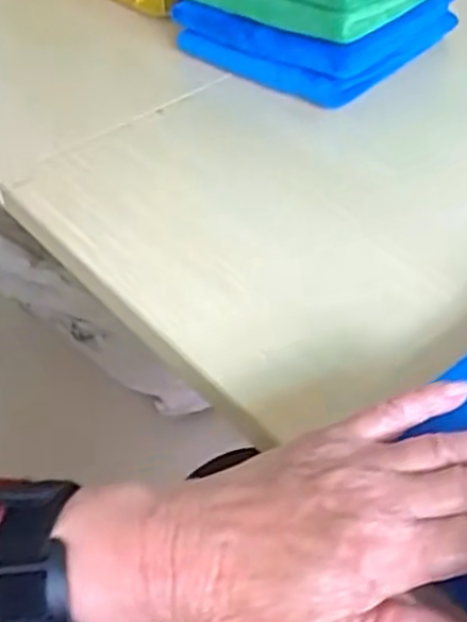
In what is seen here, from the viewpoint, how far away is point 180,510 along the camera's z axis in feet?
0.948

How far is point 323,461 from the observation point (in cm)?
29.4

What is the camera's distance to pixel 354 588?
0.869 feet

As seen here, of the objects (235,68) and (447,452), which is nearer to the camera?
(447,452)

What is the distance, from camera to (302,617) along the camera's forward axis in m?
0.265

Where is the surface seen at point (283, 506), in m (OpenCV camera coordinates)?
(0.019, 0.072, 0.283)

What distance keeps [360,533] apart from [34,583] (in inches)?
4.62

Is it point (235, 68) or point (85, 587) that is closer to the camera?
point (85, 587)

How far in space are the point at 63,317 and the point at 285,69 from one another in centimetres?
81.2

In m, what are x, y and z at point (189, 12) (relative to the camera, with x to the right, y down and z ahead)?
(-0.036, -0.250, 0.619)

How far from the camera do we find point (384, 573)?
26.6 cm

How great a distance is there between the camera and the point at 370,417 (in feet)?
1.019

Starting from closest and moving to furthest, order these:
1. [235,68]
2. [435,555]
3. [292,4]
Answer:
1. [435,555]
2. [292,4]
3. [235,68]

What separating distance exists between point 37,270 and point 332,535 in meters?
1.097

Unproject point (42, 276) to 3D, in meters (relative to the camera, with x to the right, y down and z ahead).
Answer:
(-0.321, -0.058, 1.286)

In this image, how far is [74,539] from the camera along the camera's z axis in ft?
0.935

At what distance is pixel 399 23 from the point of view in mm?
580

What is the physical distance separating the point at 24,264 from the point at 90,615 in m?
1.095

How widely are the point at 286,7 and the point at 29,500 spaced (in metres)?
0.414

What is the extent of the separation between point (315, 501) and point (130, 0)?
24.23 inches

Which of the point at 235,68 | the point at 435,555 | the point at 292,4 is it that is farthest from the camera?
the point at 235,68

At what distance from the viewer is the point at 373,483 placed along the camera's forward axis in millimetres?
283
